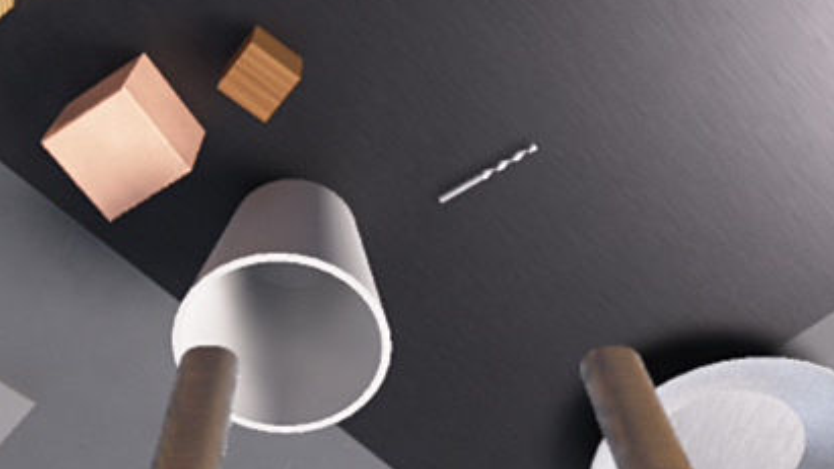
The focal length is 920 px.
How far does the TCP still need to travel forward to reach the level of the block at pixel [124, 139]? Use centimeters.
20.0

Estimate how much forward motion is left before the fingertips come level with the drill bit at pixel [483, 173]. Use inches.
9.5

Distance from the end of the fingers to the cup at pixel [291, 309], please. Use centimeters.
26.2

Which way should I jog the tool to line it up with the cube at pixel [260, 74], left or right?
left

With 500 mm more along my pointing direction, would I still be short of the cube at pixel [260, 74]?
Nope.

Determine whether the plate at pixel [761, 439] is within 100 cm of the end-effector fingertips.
Yep.

